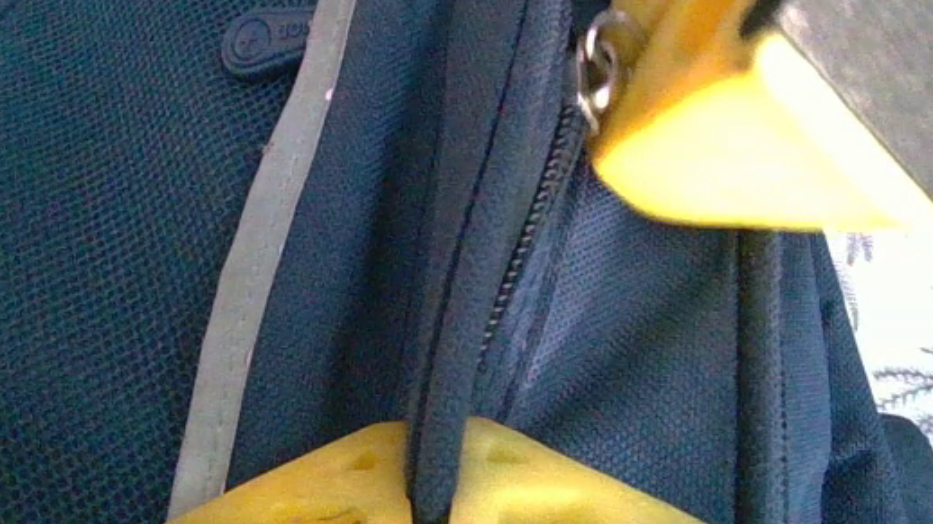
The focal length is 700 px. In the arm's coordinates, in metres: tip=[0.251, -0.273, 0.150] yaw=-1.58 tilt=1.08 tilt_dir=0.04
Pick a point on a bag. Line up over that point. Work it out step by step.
Bag: at (292, 96)
Going straight down, the gripper lands at: (430, 461)
Gap right in the picture ≈ -0.022 m
Gap up in the picture ≈ 0.059 m
Picture right, in the arm's axes = (cos(yaw), sin(yaw)) = (cos(-1.58), sin(-1.58)) = (-0.009, -1.000)
Picture up, in the arm's axes = (-sin(yaw), cos(yaw)) = (1.000, -0.009)
Move = gap right × picture right + gap up × picture up = -0.022 × (-0.009, -1.000) + 0.059 × (1.000, -0.009) = (0.059, 0.021) m
Goal = tip + move = (0.251, -0.273) + (0.059, 0.021) = (0.310, -0.252) m
Length of the move = √(0.059² + 0.021²) = 0.063 m
Lined up to begin with (within 0.02 m)? 0.063 ≥ 0.02, so no
